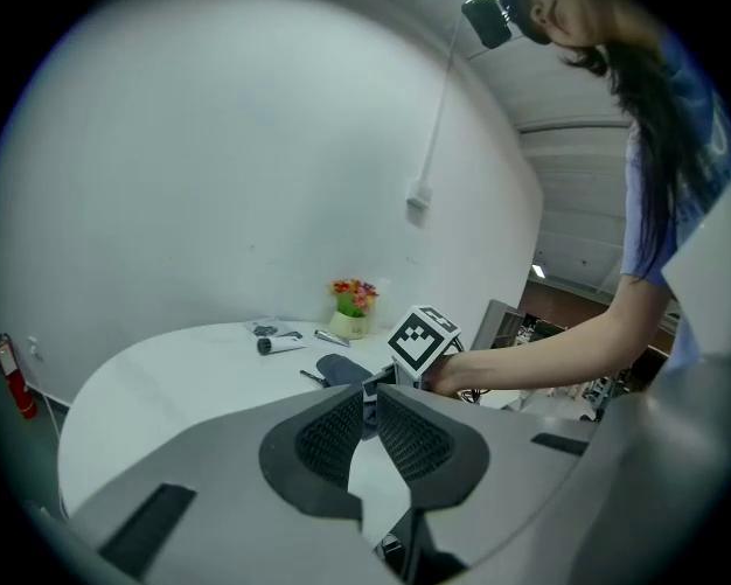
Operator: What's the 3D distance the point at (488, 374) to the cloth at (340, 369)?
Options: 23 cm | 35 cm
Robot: 23 cm
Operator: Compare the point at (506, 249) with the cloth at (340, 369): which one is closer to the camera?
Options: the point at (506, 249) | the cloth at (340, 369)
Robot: the cloth at (340, 369)
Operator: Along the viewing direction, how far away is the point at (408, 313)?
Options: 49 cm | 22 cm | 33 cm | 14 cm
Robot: 22 cm
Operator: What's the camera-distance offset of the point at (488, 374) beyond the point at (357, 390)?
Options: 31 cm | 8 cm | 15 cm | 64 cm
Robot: 8 cm
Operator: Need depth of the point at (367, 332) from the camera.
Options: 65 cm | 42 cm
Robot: 65 cm
